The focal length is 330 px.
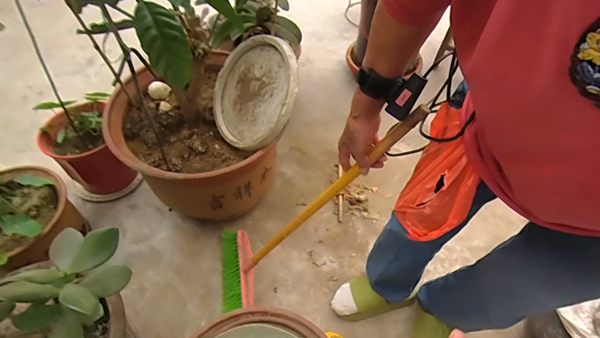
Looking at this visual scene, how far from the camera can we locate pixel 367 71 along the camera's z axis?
1.585 ft

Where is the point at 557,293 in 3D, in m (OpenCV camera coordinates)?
(0.380, 0.183, 0.489)

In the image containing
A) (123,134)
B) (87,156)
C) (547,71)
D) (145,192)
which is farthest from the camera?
(145,192)

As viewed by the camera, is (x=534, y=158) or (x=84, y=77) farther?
(x=84, y=77)

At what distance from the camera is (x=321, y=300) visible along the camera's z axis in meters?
0.952

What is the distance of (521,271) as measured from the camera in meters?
0.506

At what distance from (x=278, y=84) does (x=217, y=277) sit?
586mm

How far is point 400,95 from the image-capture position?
1.602 feet

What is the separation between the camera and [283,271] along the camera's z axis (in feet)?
3.282

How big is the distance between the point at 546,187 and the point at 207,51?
2.222 feet

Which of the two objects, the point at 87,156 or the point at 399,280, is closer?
the point at 399,280

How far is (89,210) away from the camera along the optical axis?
1078 mm

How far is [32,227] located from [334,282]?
79.8cm

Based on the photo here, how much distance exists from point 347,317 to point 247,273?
11.80 inches

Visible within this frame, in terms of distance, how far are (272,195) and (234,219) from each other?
151 mm

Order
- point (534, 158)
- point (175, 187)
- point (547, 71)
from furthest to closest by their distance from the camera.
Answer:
1. point (175, 187)
2. point (534, 158)
3. point (547, 71)

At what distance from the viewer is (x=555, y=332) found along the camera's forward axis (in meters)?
0.757

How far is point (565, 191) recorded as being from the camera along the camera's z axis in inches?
11.52

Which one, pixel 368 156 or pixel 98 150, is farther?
pixel 98 150

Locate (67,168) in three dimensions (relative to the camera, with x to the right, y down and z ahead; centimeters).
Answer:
(-70.4, -0.1, 100.1)

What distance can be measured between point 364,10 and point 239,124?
804mm

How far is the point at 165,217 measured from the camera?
108.6 centimetres

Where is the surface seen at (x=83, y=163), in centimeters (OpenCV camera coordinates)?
(-65.1, -1.7, 99.5)
